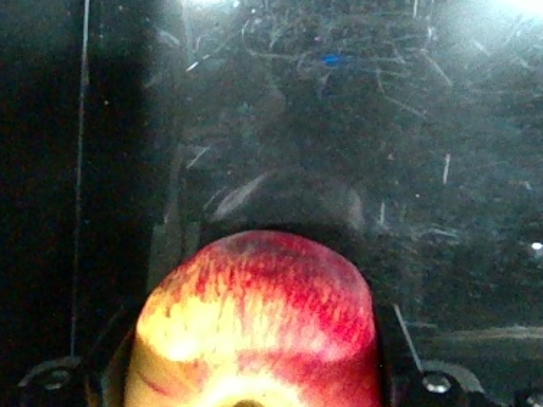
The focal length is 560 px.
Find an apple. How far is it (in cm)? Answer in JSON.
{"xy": [254, 386], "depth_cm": 12.1}
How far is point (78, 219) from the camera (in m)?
0.189
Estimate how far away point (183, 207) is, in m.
0.183
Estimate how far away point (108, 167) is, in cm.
18.4
